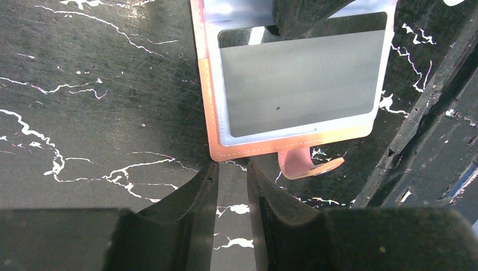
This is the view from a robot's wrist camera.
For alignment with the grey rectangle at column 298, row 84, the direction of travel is right.
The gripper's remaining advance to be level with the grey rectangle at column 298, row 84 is 1 inch.
